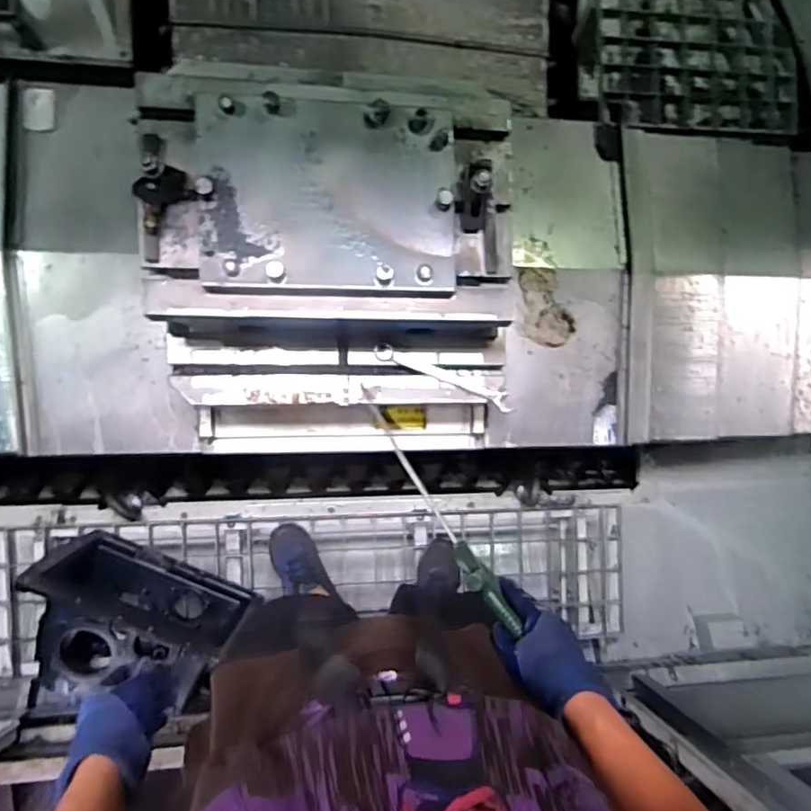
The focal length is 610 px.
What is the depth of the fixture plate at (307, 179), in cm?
96.0
